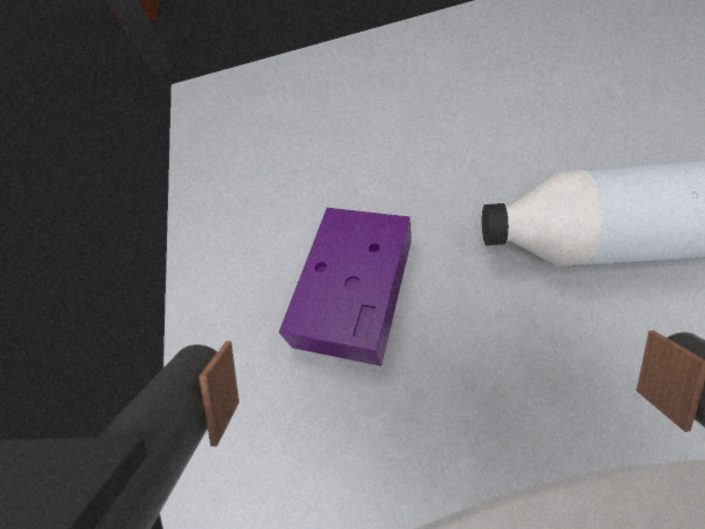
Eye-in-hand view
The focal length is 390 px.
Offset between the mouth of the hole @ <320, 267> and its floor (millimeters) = 6
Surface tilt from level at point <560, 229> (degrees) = 57
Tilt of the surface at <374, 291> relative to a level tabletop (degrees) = 0
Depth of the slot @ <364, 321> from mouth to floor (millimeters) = 3
